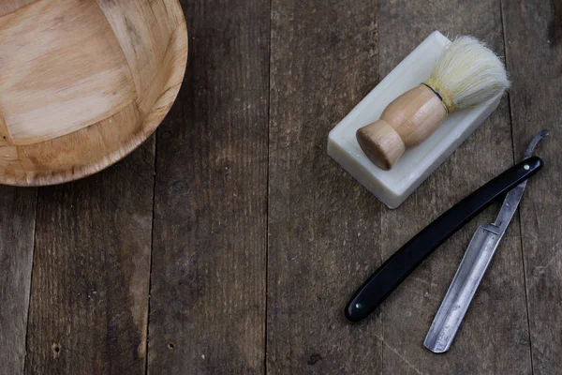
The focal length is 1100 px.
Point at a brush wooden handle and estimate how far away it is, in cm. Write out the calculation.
Position in the image: (402, 126)
Endpoints: (366, 155), (437, 96)
Span in the image = sqrt((437 - 366)**2 + (155 - 96)**2) = 92 px
Physical span ~ 5.2 cm
Depth = focal length * physical span / span in the image = 1100 * 5.2 / 92 = 62.2 cm
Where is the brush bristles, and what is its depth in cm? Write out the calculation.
Position in the image: (467, 74)
Endpoints: (425, 82), (504, 67)
Span in the image = sqrt((504 - 425)**2 + (82 - 67)**2) = 80 px
Physical span ~ 4.6 cm
Depth = focal length * physical span / span in the image = 1100 * 4.6 / 80 = 63.2 cm
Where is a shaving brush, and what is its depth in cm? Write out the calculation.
Position in the image: (435, 100)
Endpoints: (365, 153), (495, 53)
Span in the image = sqrt((495 - 365)**2 + (153 - 53)**2) = 164 px
Physical span ~ 9.3 cm
Depth = focal length * physical span / span in the image = 1100 * 9.3 / 164 = 62.4 cm
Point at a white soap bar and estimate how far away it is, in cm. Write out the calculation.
Position in the image: (412, 157)
Endpoints: (363, 185), (450, 42)
Span in the image = sqrt((450 - 363)**2 + (185 - 42)**2) = 167 px
Physical span ~ 9.9 cm
Depth = focal length * physical span / span in the image = 1100 * 9.9 / 167 = 65.2 cm
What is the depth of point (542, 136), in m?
0.673
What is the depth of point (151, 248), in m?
0.660
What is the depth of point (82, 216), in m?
0.665
